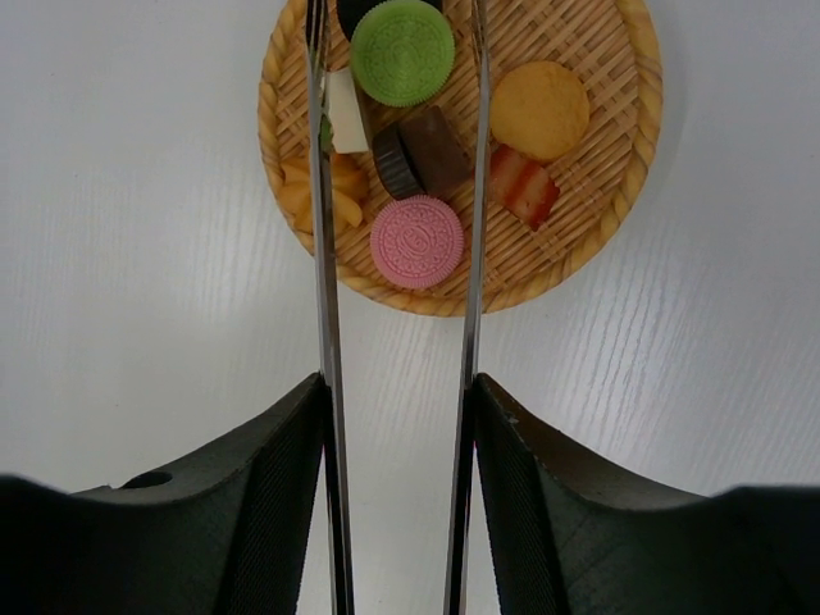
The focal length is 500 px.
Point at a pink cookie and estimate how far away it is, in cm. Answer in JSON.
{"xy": [415, 241], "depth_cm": 23.3}
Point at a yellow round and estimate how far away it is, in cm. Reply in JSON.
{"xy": [540, 109], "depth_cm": 21.1}
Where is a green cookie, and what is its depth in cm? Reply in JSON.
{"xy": [404, 51], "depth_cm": 20.8}
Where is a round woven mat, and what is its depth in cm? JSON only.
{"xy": [602, 218], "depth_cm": 21.5}
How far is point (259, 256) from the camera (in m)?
0.27
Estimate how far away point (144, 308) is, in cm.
29.2
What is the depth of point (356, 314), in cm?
26.8
